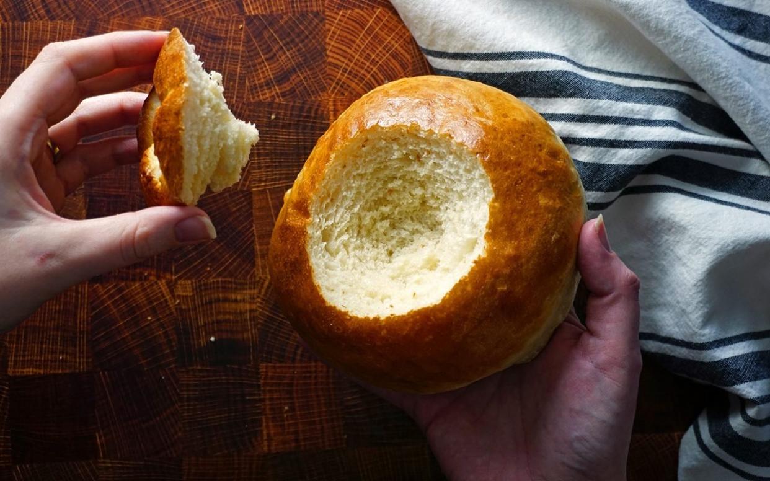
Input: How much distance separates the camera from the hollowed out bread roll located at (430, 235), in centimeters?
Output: about 44.7 centimeters
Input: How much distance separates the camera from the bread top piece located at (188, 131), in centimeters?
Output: about 42.3 centimeters
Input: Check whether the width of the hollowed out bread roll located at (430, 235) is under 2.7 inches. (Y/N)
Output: N
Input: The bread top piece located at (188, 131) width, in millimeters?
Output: about 51 millimeters
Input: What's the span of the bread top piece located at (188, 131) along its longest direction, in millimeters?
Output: about 76 millimeters
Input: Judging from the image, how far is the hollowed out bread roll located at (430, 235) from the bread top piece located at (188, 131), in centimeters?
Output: about 11.5 centimeters
